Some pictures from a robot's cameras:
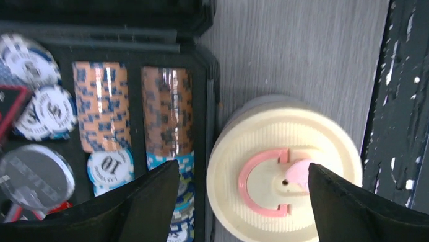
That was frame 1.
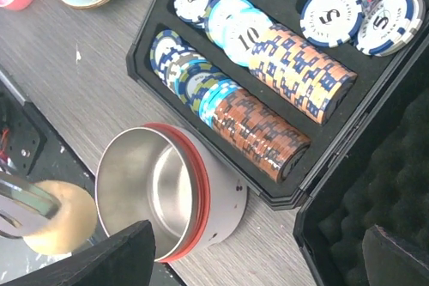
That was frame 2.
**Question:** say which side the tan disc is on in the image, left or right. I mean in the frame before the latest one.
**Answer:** right

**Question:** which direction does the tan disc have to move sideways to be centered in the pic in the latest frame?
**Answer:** right

